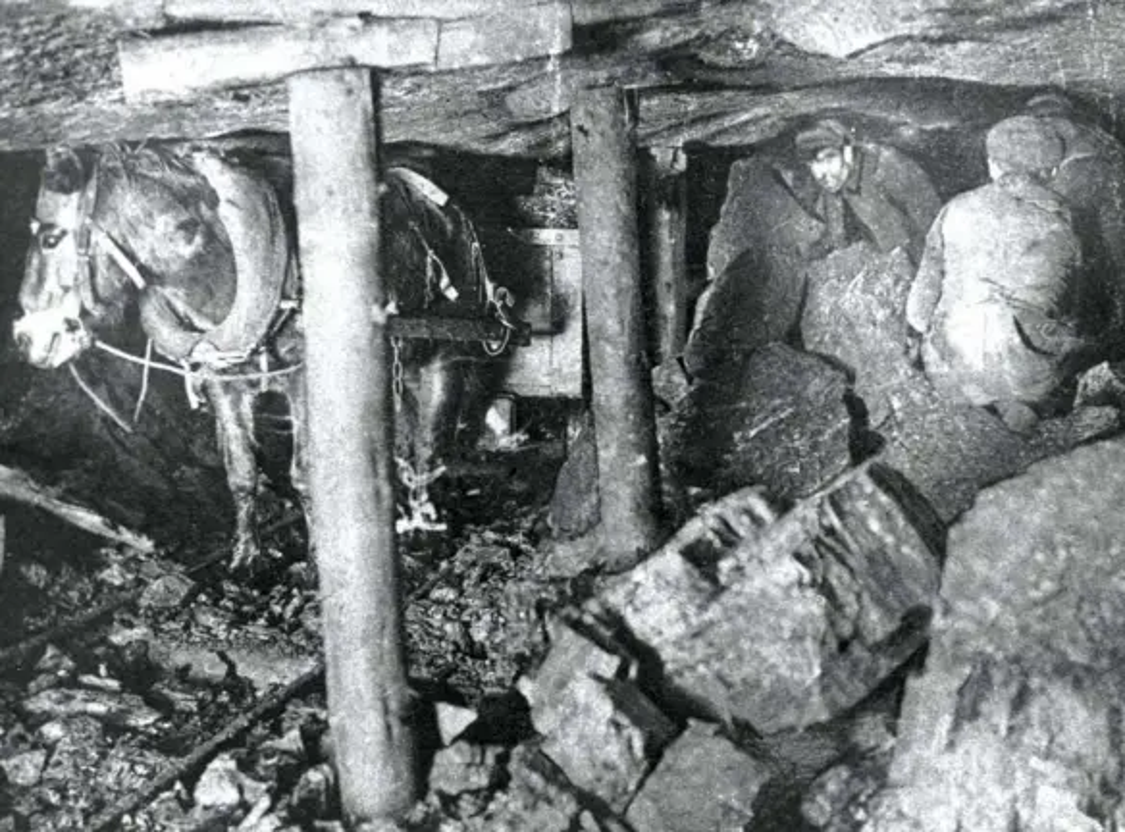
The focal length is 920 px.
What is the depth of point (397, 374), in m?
5.307
